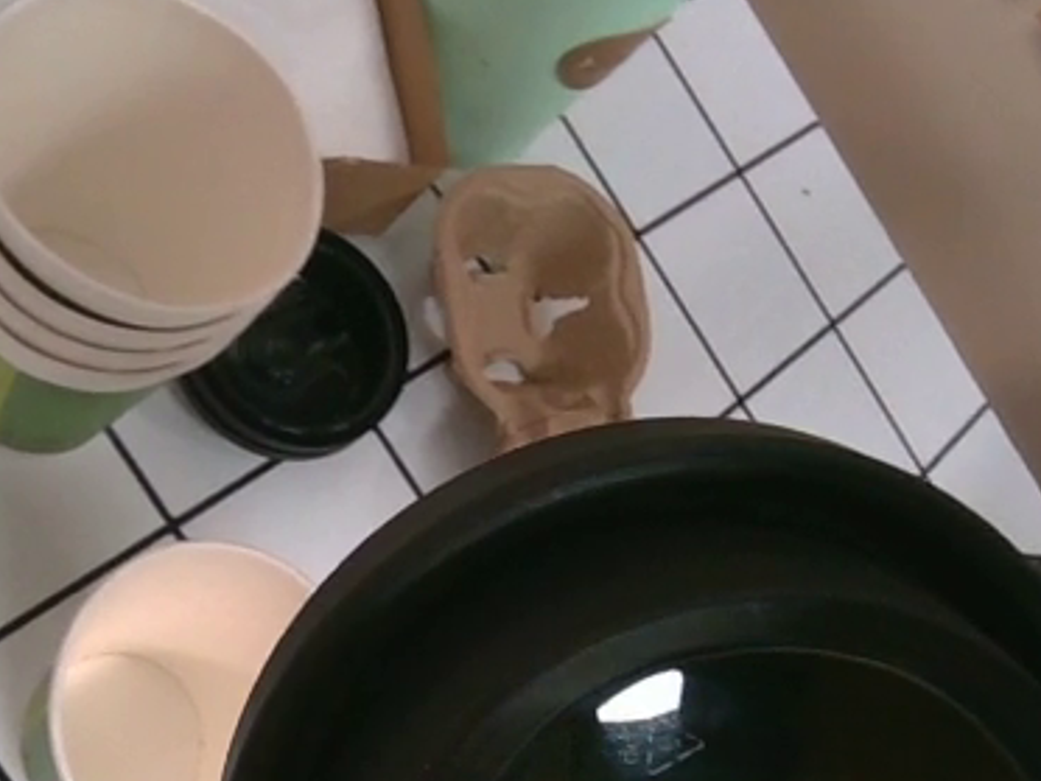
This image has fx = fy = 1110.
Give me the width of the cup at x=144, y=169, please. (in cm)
Around 8.7 cm, I'd say.
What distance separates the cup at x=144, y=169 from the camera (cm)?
It's roughly 32.2 cm from the lens.
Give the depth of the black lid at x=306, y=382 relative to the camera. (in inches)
Roughly 16.9 in.
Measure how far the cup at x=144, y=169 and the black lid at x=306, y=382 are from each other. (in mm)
About 123 mm.
